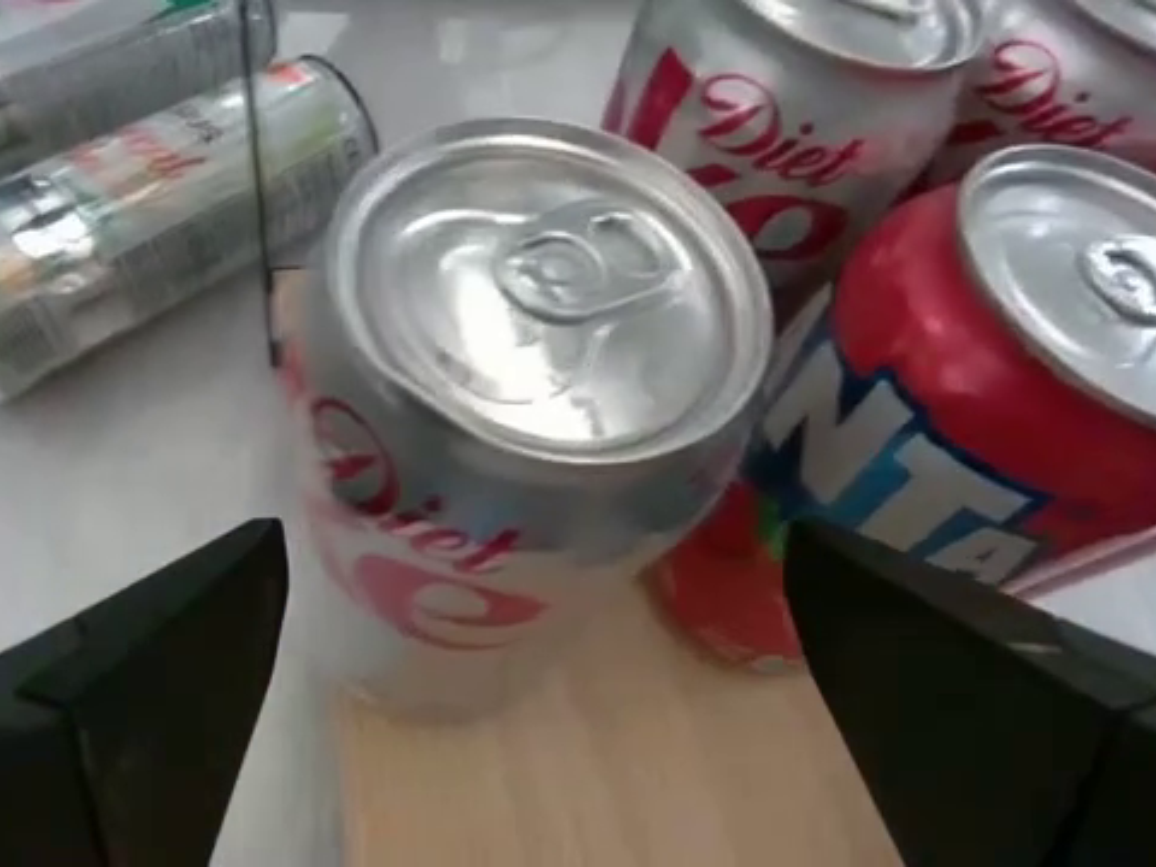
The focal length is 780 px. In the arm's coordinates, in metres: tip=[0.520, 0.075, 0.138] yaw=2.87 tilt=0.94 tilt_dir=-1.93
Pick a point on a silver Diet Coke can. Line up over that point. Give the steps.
Silver Diet Coke can: at (1109, 75)
Where the gripper would land: (543, 568)
Offset right in the image ≈ 0.117 m
Offset up in the image ≈ 0.102 m
Image right, in the arm's axes = (cos(yaw), sin(yaw)) = (cos(2.87), sin(2.87)) = (-0.963, 0.268)
Image up, in the arm's axes = (-sin(yaw), cos(yaw)) = (-0.268, -0.963)
Move = offset right * image right + offset up * image up = 0.117 * (-0.963, 0.268) + 0.102 * (-0.268, -0.963) = (-0.140, -0.067) m
Goal = tip + move = (0.520, 0.075) + (-0.140, -0.067) = (0.380, 0.008) m
Distance to move = sqrt((-0.140)^2 + (-0.067)^2) = 0.155 m
Lined up already (within 0.02 m)? 0.155 >= 0.02, so no
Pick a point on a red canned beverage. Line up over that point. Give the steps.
Red canned beverage: at (1000, 425)
Where the gripper would land: (543, 568)
Offset right in the image ≈ 0.064 m
Offset up in the image ≈ 0.018 m
Image right, in the arm's axes = (cos(yaw), sin(yaw)) = (cos(2.87), sin(2.87)) = (-0.963, 0.268)
Image up, in the arm's axes = (-sin(yaw), cos(yaw)) = (-0.268, -0.963)
Move = offset right * image right + offset up * image up = 0.064 * (-0.963, 0.268) + 0.018 * (-0.268, -0.963) = (-0.066, 0.000) m
Goal = tip + move = (0.520, 0.075) + (-0.066, 0.000) = (0.454, 0.075) m
Distance to move = sqrt((-0.066)^2 + 0.000^2) = 0.066 m
Lined up already (within 0.02 m)? 0.066 >= 0.02, so no
